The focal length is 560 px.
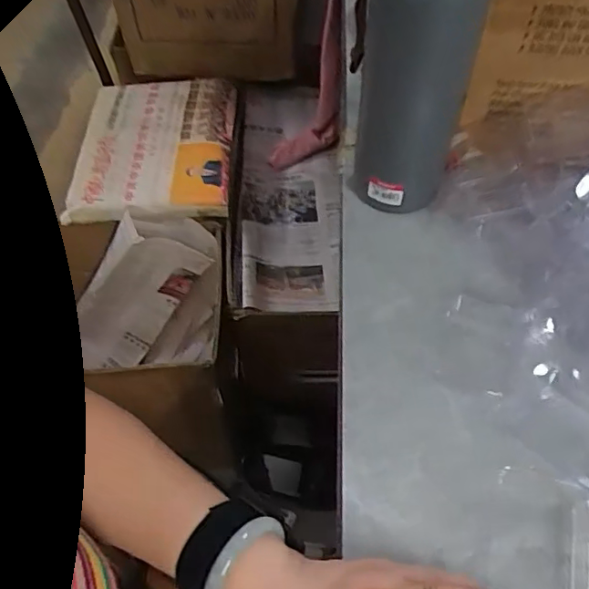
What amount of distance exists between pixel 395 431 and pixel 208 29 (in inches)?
34.46

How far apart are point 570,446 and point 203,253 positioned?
0.679m

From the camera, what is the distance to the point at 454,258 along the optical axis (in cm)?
48.3

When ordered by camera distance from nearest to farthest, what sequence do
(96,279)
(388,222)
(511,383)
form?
(511,383), (388,222), (96,279)

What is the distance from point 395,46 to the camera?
0.463 meters

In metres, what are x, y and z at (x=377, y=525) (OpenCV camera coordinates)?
(0.055, 0.154, 0.374)

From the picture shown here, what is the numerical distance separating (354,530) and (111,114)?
98.2cm

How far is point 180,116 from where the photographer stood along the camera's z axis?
1061 millimetres

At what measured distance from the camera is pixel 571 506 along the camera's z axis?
373 millimetres

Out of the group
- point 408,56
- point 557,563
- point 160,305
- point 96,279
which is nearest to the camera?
point 557,563

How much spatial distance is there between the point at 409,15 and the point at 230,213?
60.6 cm

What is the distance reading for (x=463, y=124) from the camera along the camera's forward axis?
527 mm

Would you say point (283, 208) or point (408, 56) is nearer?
point (408, 56)

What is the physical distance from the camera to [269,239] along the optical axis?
97.3 centimetres

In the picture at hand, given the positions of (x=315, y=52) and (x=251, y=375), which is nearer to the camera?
(x=251, y=375)

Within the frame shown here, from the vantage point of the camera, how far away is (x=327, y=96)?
103.3 cm

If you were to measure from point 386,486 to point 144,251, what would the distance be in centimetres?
66.7

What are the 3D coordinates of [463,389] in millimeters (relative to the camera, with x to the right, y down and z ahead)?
(128, 72, 425)

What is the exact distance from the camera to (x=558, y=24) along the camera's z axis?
0.441 metres

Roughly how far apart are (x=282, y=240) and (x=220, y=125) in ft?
0.884

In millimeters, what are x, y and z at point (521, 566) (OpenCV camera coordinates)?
(144, 173, 356)

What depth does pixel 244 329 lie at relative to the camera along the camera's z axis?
2.976 ft

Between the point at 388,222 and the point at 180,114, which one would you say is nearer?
the point at 388,222
